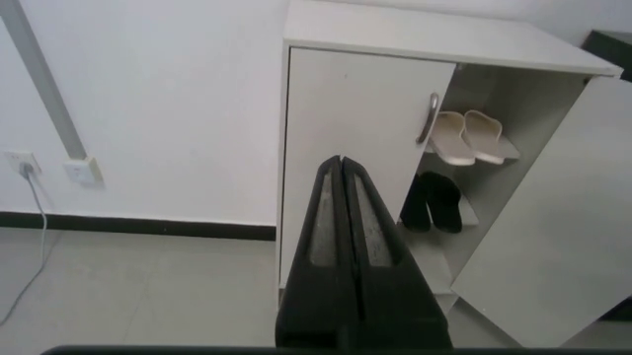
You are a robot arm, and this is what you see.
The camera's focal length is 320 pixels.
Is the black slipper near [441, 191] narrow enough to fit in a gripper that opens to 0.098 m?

Yes

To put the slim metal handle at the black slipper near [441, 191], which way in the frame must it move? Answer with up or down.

Down

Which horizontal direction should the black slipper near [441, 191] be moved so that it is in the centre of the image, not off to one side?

Left

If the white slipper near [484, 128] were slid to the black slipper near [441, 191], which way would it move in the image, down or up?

Down

